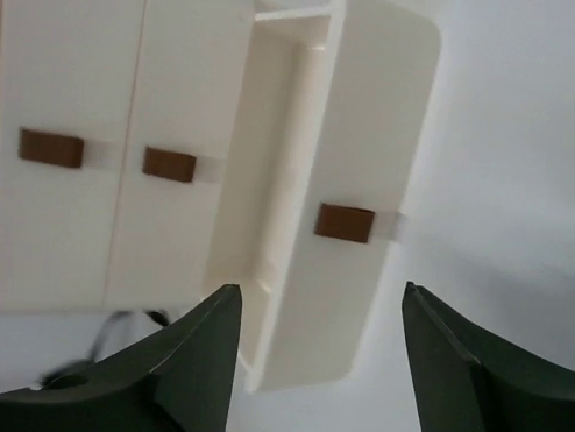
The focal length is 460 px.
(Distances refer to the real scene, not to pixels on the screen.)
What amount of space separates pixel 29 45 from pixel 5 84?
1.11 inches

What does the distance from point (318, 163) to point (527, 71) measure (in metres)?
0.121

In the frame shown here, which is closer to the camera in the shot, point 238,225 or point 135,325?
point 238,225

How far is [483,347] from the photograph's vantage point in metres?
0.087

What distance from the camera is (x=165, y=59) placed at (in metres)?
0.334

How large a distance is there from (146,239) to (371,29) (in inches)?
9.03

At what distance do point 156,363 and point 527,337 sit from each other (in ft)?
0.637

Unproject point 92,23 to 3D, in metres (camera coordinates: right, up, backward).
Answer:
(-0.125, 0.124, -0.309)

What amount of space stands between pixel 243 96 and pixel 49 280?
20.3 centimetres

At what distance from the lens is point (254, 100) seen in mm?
388

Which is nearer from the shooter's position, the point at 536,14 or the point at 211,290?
the point at 536,14

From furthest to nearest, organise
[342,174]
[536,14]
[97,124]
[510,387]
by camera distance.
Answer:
[97,124]
[342,174]
[536,14]
[510,387]

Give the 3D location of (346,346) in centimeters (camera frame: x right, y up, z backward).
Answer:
(4.3, -9.5, -32.8)

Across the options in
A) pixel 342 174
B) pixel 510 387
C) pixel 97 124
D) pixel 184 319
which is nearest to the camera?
pixel 510 387

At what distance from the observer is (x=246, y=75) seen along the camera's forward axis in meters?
0.380

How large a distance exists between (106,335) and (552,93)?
971 mm

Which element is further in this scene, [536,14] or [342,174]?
[342,174]

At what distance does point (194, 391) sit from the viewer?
96 millimetres

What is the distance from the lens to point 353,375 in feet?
1.084

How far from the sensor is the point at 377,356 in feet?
1.013

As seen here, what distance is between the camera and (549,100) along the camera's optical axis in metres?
0.213

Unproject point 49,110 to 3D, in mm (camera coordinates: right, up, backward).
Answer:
(-154, 69, -313)

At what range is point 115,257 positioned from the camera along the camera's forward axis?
0.363 metres
